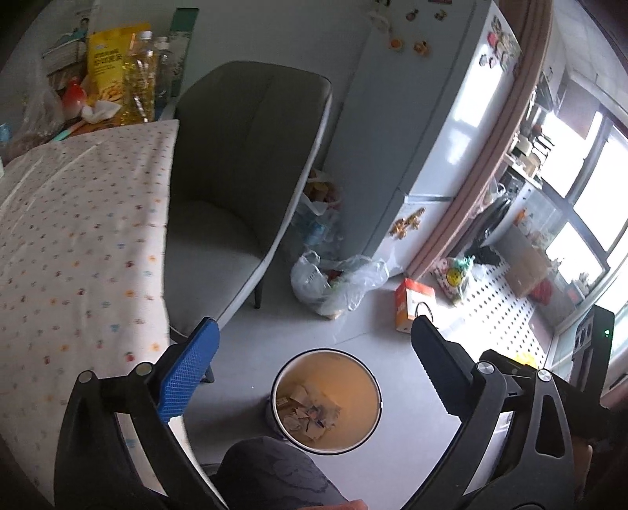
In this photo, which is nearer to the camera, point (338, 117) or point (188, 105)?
point (188, 105)

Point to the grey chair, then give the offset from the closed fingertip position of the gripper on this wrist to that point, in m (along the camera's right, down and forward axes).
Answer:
(243, 177), offset (-0.197, -0.244, 0.511)

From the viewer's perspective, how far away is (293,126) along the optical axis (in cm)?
51.2

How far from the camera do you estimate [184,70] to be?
0.608 m

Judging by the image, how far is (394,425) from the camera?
0.759 metres

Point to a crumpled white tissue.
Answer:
(98,112)

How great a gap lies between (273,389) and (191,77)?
1027 millimetres

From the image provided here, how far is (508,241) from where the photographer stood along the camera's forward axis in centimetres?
197.4

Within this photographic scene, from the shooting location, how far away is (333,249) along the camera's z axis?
1117 millimetres

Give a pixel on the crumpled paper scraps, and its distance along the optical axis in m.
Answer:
(306, 410), 0.570 m

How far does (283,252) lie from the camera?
123.9 centimetres

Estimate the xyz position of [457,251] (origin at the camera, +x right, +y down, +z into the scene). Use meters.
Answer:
(1.024, 0.001, 1.501)

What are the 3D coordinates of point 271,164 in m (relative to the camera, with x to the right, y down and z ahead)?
(-0.107, -0.217, 0.570)

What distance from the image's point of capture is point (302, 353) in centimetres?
48.3

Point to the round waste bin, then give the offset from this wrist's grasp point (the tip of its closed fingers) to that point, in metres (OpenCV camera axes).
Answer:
(326, 400), offset (0.037, 0.399, 0.473)

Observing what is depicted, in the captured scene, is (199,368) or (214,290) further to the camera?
(214,290)

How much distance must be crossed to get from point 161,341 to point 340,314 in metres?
0.954

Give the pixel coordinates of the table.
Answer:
(79, 235)

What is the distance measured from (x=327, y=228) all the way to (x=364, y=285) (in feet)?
0.932

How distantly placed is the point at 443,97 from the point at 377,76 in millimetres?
328

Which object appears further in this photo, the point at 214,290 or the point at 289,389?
the point at 289,389

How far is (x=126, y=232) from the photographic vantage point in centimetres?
19.2
